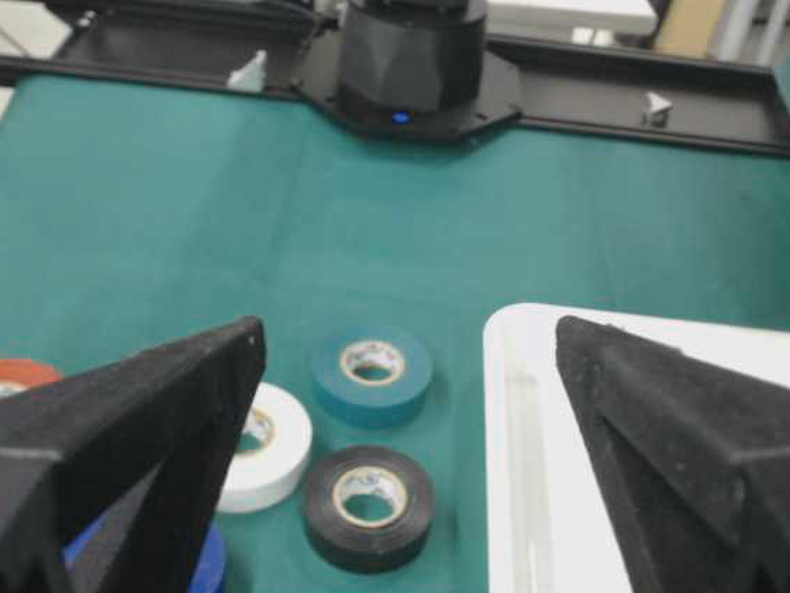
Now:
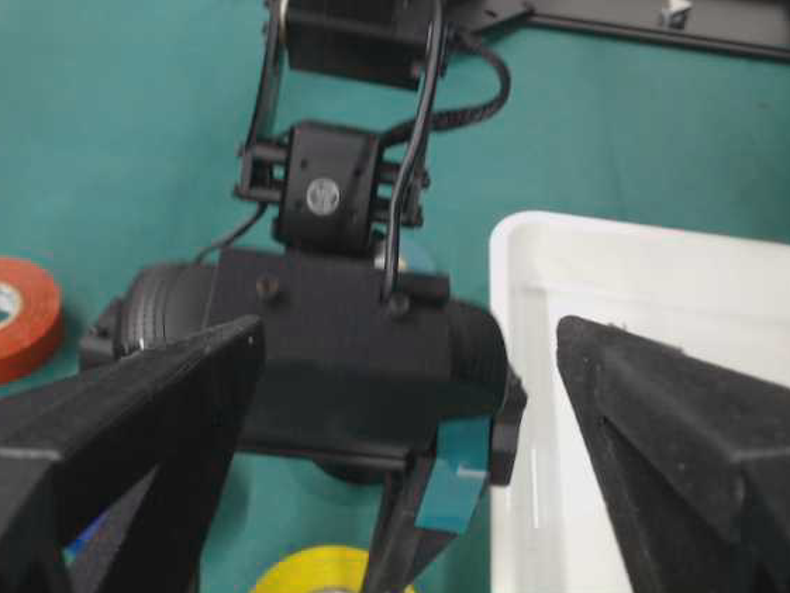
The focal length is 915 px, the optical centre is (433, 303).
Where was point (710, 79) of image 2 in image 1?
[692, 174]
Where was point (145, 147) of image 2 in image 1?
[152, 250]
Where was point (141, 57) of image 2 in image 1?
[148, 165]
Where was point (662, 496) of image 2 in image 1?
on the gripper
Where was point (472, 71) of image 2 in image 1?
[461, 172]
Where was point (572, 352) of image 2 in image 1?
on the gripper
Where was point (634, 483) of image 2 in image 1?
on the gripper
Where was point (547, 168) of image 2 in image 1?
[538, 262]
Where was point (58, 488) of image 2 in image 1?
on the gripper
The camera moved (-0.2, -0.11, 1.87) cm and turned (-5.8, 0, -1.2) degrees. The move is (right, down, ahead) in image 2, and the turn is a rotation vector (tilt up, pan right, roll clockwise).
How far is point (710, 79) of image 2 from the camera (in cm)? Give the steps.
Match in image 1: (692, 174)
Lens distortion: small
Without the rotation = (692, 174) rotated by (5.8, 0, 1.2) degrees = (701, 83)
Parallax in x = 701 − 710 = -9 px, too small to triangulate
Depth by eye ≈ 74.2 cm
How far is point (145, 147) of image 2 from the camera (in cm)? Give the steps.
Match in image 1: (152, 250)
Lens distortion: small
Without the rotation = (152, 250) rotated by (5.8, 0, 1.2) degrees = (151, 150)
Parallax in x = 151 − 145 = 6 px, too small to triangulate
Depth by eye ≈ 57.2 cm
